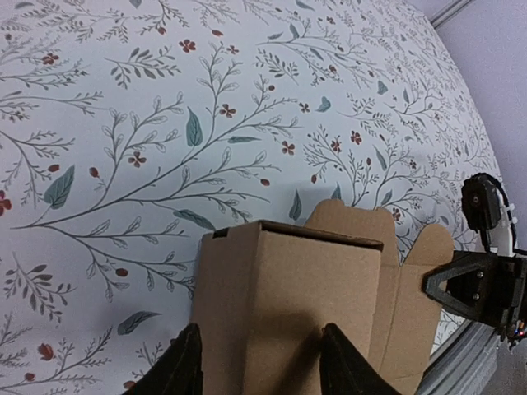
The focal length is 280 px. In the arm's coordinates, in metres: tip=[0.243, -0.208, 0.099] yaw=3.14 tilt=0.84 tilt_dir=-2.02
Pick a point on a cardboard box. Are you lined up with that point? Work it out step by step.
Cardboard box: at (288, 288)
Where the gripper would land, going straight down: (262, 338)
Offset right in the picture ~ 0.008 m
Offset up in the picture ~ 0.019 m
Picture right, in the arm's axes = (cos(yaw), sin(yaw)) = (cos(3.14), sin(3.14)) = (-1.000, 0.002)
Picture up, in the arm's axes = (-sin(yaw), cos(yaw)) = (-0.002, -1.000)
Move = offset right * picture right + offset up * picture up = 0.008 * (-1.000, 0.002) + 0.019 * (-0.002, -1.000) = (-0.008, -0.019) m
Goal = tip + move = (0.243, -0.208) + (-0.008, -0.019) = (0.235, -0.227) m
Length of the move = sqrt((-0.008)**2 + (-0.019)**2) = 0.021 m
Lined up (within 0.02 m)? 0.021 >= 0.02, so no
